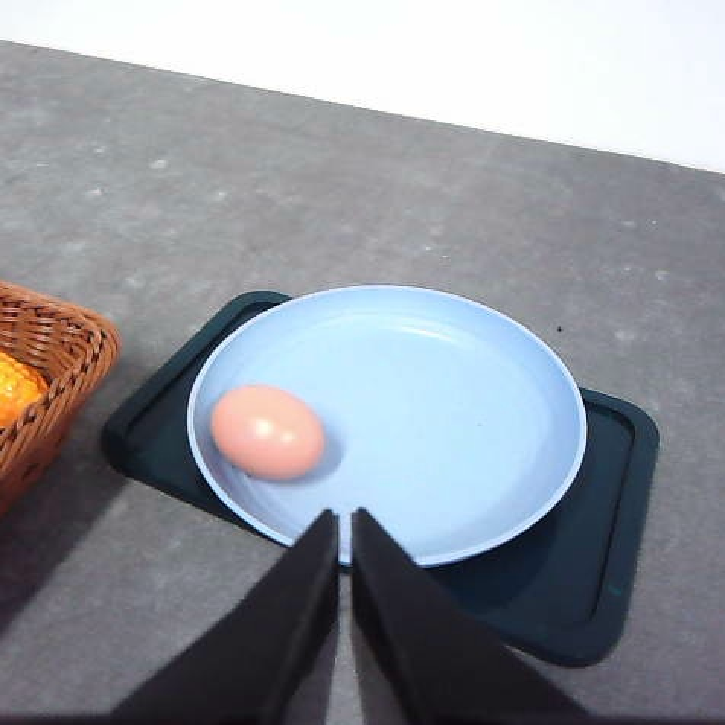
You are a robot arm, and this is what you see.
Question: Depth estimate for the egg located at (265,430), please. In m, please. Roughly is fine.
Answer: 0.32

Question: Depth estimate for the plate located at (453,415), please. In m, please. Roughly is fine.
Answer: 0.37

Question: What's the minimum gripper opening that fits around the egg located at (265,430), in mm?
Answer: 56

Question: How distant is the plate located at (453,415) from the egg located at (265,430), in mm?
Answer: 110

